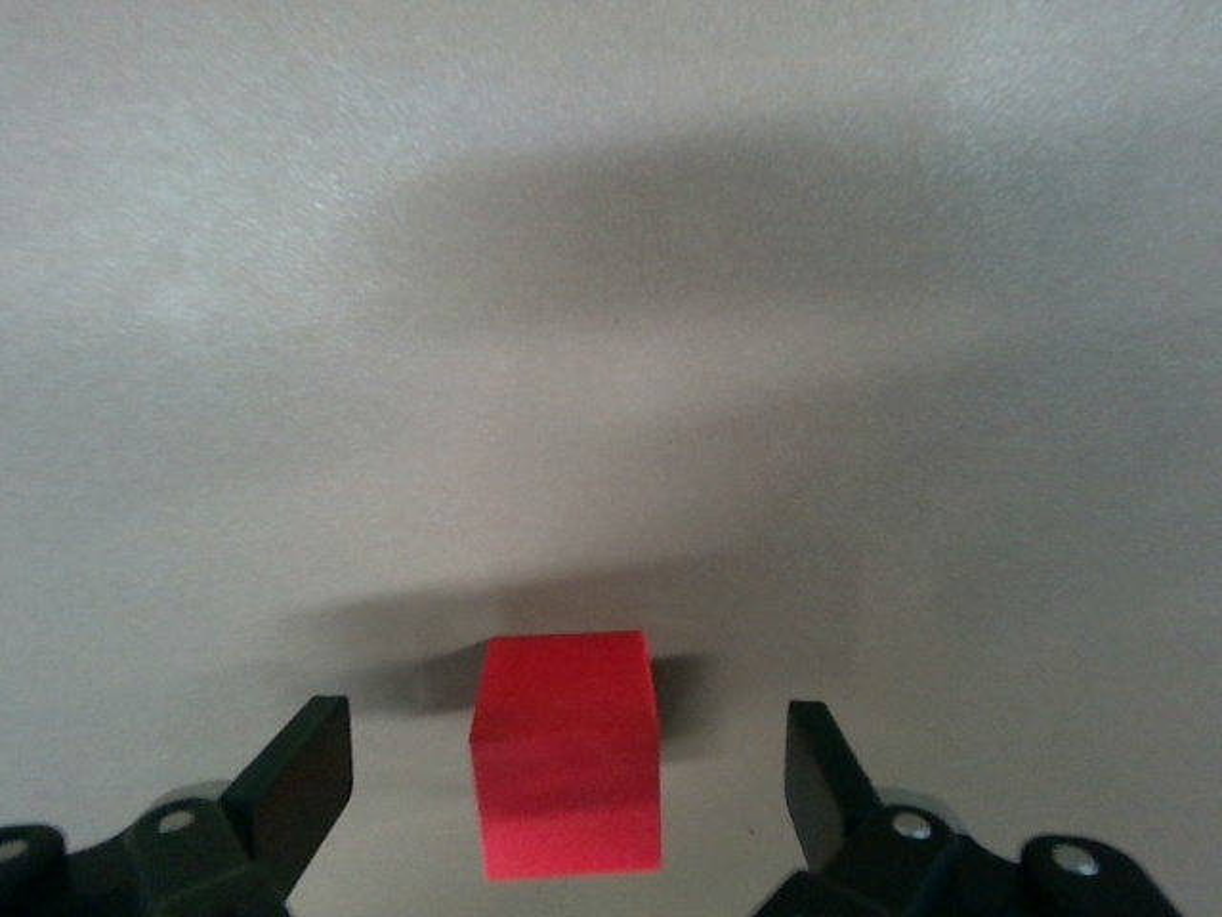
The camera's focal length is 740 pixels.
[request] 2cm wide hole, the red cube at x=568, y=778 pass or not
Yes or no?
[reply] No
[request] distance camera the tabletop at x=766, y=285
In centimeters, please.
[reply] About 13.2cm
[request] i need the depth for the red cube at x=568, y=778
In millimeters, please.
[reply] About 129mm
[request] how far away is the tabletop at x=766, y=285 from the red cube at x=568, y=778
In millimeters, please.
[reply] About 94mm
